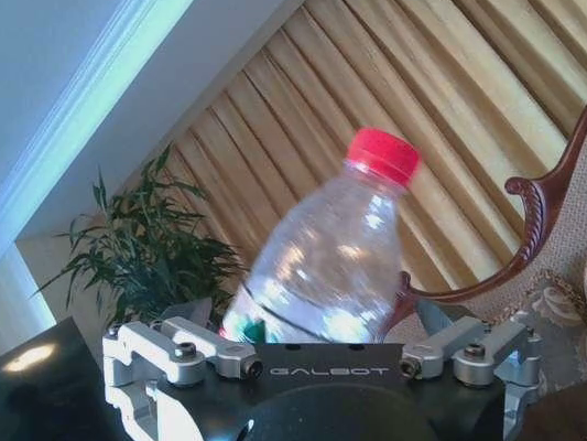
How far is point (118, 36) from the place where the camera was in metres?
1.906

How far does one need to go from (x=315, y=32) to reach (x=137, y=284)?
63.76 inches

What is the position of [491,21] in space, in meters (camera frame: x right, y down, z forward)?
(0.911, -0.914, 1.935)

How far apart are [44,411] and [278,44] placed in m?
2.296

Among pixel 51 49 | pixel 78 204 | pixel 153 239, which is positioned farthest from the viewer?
pixel 78 204

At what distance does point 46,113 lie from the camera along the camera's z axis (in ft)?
7.150

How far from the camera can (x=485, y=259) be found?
2.084 metres

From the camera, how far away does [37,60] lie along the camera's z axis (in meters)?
1.875

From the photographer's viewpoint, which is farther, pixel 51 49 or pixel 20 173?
pixel 20 173

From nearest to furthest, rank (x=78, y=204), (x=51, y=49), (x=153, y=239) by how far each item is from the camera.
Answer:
(x=51, y=49), (x=153, y=239), (x=78, y=204)

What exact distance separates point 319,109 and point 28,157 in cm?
163.4

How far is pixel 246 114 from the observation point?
8.570ft

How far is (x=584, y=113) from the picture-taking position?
140.3 centimetres

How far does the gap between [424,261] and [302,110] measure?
1066mm

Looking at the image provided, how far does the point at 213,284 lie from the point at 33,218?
117.6 centimetres

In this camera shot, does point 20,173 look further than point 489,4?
Yes

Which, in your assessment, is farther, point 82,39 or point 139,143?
point 139,143

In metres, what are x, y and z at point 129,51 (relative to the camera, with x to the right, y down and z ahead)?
(-0.740, -0.764, 1.911)

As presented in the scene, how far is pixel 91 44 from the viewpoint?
1.947m

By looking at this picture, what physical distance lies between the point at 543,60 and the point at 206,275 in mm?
1874

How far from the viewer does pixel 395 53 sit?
2139 mm

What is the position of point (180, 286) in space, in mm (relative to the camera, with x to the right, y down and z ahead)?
(-540, 312, 2065)

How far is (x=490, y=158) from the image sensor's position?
6.584 feet
